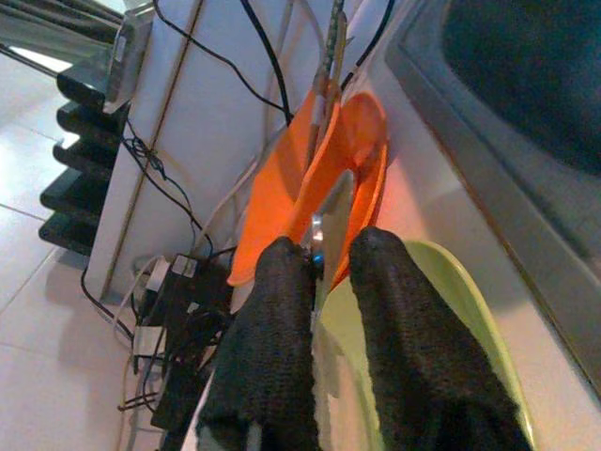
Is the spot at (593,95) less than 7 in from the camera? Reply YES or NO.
NO
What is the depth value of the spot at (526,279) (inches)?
roughly 5.5 in
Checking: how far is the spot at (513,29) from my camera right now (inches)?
roughly 12.5 in
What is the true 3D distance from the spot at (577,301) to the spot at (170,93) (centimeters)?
roughly 46.7 cm
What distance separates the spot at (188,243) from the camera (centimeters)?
roughly 62.6 cm
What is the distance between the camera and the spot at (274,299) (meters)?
roughly 0.072 m
